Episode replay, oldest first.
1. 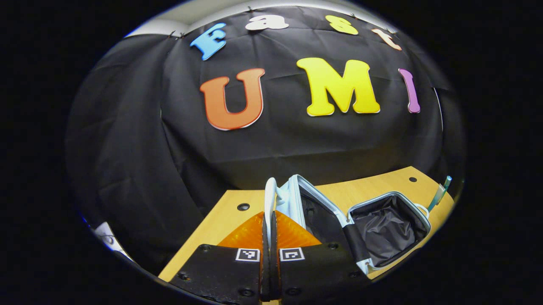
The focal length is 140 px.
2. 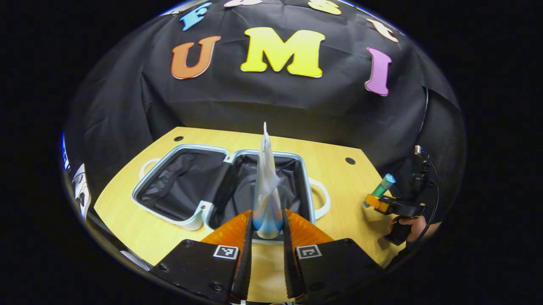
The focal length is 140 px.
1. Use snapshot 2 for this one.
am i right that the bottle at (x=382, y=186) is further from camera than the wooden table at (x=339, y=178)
No
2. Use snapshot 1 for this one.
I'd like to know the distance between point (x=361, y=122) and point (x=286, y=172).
40 centimeters
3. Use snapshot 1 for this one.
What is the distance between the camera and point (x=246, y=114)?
52 centimeters
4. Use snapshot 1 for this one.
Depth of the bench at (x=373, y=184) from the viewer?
52 centimeters
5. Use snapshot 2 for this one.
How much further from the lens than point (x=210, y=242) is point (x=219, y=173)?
29 centimeters
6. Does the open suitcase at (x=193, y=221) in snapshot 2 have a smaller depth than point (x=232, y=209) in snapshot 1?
Yes
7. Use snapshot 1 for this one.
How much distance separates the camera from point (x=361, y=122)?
45 centimeters
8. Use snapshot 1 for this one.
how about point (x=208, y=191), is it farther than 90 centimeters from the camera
No
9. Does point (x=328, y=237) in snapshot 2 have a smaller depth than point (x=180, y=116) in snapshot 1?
Yes
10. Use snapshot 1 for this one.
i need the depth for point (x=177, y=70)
44 centimeters
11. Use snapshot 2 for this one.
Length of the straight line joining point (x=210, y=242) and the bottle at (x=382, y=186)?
40 centimeters
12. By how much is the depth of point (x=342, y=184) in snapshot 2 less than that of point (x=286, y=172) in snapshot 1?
15 centimeters
